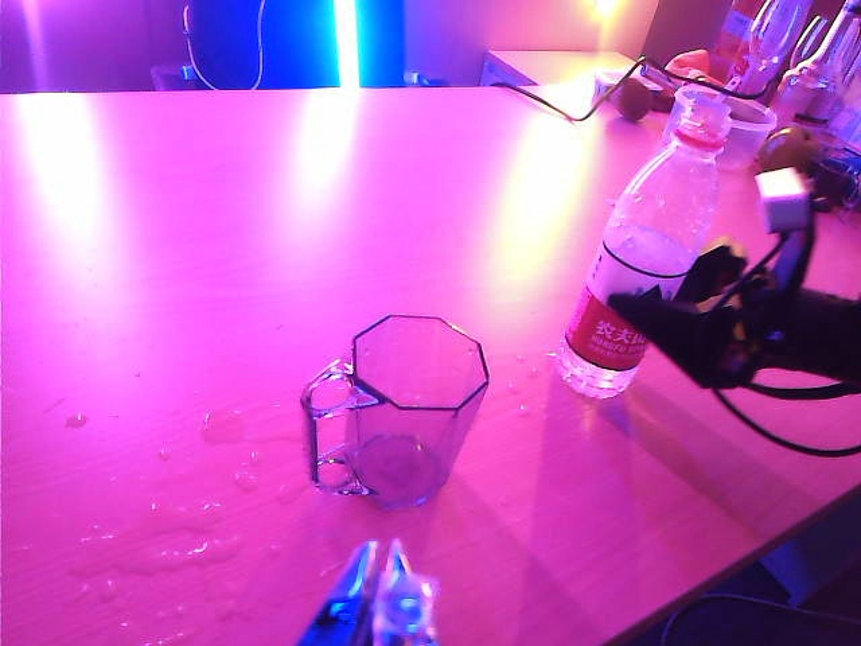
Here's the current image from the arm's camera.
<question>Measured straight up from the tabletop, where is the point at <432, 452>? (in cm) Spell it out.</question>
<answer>Six centimetres.</answer>
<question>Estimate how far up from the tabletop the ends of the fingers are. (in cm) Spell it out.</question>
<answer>Twenty-five centimetres.</answer>
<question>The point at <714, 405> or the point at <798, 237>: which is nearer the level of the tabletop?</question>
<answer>The point at <714, 405>.</answer>
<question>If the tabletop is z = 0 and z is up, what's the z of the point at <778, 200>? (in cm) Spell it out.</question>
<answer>Twenty centimetres.</answer>
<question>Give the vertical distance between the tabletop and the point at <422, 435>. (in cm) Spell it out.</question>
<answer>Eight centimetres.</answer>
